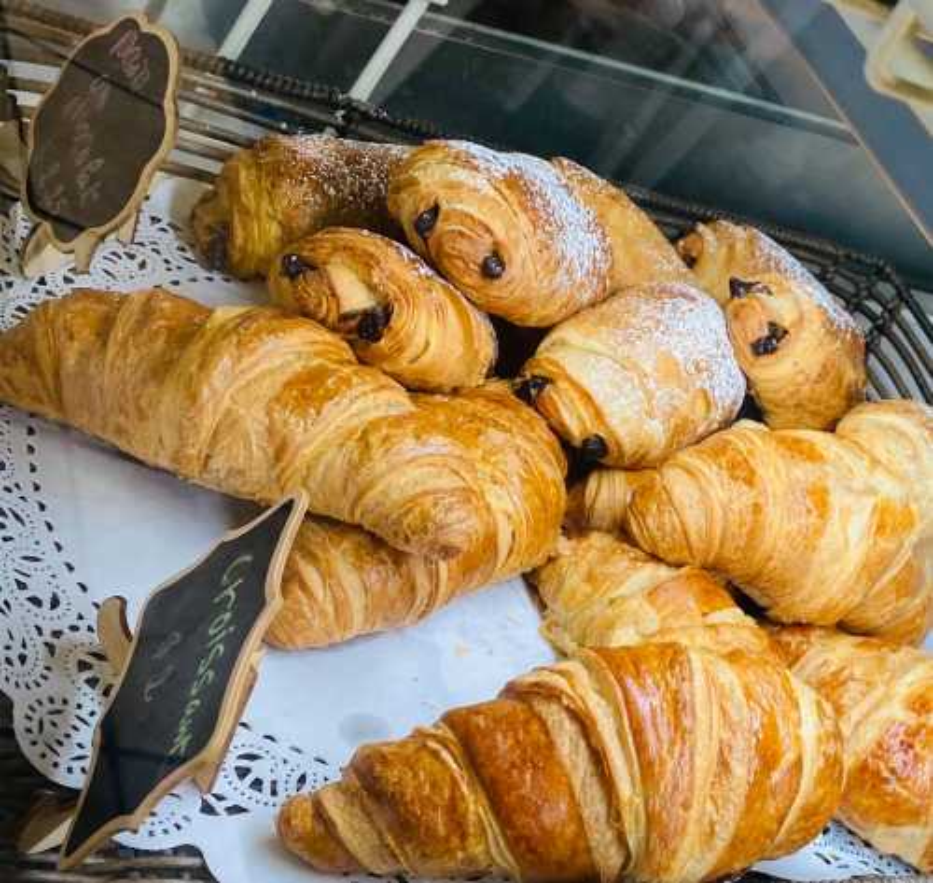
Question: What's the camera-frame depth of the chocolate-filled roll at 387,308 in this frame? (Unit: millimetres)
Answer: 595 mm

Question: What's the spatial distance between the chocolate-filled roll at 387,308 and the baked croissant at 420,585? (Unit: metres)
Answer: 0.095 m

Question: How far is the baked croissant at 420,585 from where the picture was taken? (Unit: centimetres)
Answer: 55.7 cm

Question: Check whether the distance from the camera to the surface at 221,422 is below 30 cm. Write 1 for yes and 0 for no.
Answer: 0

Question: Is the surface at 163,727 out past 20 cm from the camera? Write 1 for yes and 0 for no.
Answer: 1

